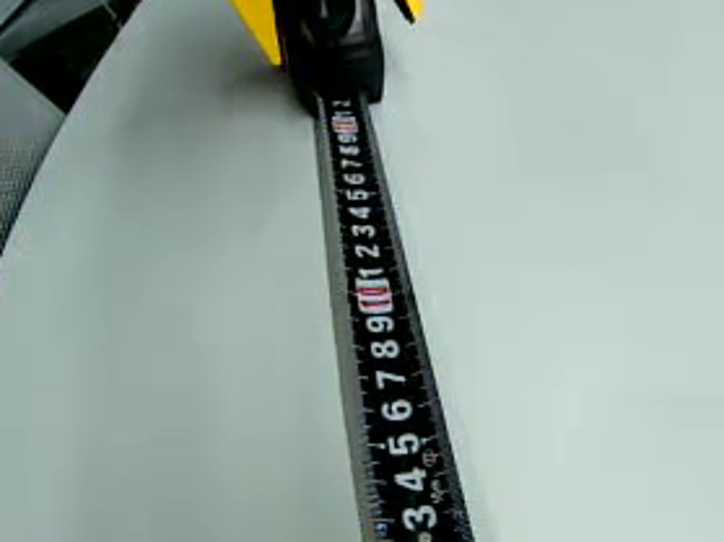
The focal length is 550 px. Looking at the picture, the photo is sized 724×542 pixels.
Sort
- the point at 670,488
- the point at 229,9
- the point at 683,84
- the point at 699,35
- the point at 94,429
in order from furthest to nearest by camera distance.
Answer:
the point at 229,9
the point at 699,35
the point at 683,84
the point at 94,429
the point at 670,488

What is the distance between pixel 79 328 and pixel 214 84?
162 mm

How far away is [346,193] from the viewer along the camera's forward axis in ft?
0.658

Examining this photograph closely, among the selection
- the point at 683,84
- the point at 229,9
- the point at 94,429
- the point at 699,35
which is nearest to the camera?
the point at 94,429

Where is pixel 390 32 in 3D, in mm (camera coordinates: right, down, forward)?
(12, -137, 294)

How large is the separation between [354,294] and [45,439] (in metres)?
0.124

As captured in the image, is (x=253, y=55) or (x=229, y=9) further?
(x=229, y=9)

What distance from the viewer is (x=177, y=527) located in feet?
0.461

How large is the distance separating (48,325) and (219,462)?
0.356 ft

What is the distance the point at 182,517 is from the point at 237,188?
135 mm

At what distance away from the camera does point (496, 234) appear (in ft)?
0.608

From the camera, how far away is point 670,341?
0.484ft

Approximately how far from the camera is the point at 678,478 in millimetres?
122

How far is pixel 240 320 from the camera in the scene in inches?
7.18

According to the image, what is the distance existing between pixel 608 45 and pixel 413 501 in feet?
0.833

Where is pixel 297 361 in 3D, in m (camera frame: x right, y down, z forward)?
(-0.020, 0.028, 0.168)

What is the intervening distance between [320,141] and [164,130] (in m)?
0.097

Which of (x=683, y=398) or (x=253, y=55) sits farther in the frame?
(x=253, y=55)

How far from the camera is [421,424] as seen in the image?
138 mm

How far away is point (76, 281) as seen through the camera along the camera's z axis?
215mm

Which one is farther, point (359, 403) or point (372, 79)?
point (372, 79)

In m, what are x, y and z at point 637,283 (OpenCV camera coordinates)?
(0.089, 0.003, 0.163)

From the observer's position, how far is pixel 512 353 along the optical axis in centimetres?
15.6
